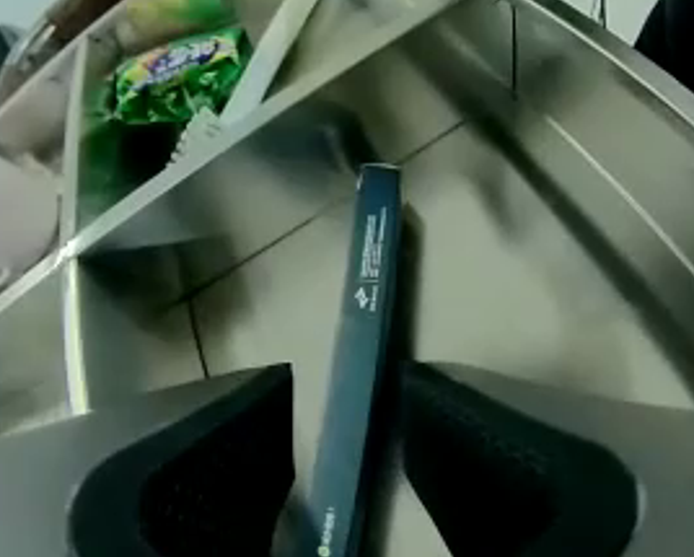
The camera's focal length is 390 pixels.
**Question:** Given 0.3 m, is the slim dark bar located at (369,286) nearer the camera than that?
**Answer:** Yep.

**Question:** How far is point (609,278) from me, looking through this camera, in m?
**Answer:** 0.152

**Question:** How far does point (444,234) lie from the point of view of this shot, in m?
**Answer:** 0.183

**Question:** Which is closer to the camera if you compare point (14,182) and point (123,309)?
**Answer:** point (123,309)

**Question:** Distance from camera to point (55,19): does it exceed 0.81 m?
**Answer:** Nope.

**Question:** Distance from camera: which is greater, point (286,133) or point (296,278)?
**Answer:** point (296,278)

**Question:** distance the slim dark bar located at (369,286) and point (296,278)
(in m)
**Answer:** 0.062

